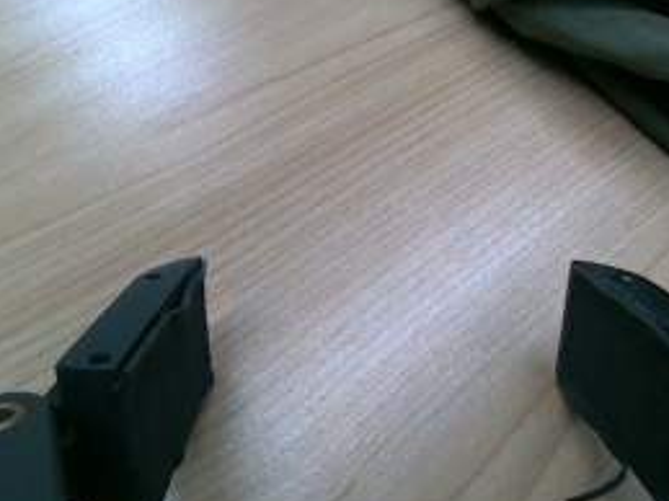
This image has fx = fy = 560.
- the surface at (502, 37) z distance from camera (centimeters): 15.5
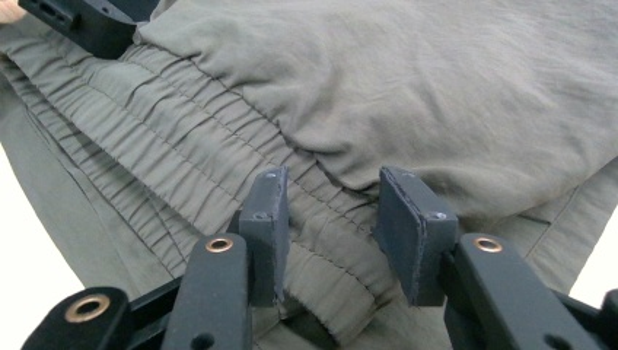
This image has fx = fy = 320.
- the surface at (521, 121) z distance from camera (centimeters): 12.2
